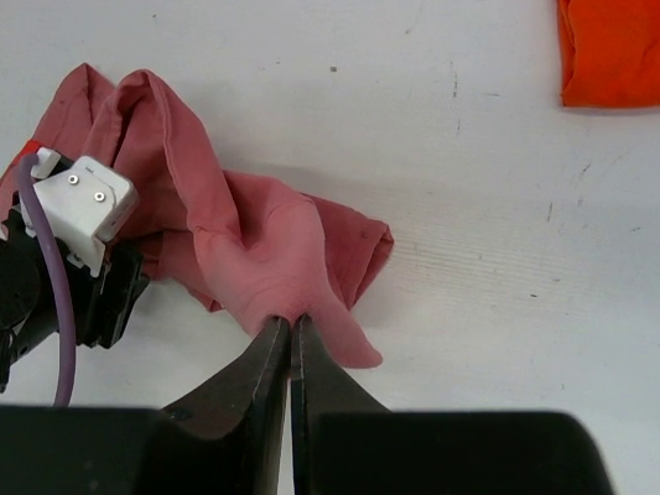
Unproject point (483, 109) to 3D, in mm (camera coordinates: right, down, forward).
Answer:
(131, -117, 424)

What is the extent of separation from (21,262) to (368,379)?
0.904 feet

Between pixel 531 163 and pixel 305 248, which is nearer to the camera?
pixel 305 248

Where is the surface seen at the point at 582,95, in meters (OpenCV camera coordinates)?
(0.196, -0.117, 0.387)

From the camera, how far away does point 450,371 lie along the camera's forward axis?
399 mm

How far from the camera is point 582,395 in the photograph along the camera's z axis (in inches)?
14.79

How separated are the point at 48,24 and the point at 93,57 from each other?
79mm

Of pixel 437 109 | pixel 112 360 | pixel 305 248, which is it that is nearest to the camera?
pixel 305 248

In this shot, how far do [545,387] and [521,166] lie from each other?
18.1 cm

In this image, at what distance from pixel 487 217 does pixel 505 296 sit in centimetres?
6.7

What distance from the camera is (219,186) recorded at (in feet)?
1.065

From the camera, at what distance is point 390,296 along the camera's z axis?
1.371 feet

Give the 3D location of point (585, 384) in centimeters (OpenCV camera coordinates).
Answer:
(19.8, 10.7, 37.6)

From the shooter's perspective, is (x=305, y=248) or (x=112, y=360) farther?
(x=112, y=360)

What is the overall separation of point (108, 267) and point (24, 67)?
361 mm

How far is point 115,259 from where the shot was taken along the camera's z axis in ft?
1.130

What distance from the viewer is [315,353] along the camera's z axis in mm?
110

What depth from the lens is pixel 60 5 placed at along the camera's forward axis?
1.776 ft

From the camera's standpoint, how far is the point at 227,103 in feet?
1.568

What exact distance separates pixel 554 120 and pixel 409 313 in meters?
0.199

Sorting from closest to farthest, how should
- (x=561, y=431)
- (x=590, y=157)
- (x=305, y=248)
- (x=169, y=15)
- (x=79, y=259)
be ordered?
(x=561, y=431) → (x=305, y=248) → (x=79, y=259) → (x=590, y=157) → (x=169, y=15)

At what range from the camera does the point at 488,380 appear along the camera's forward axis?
1.285 feet
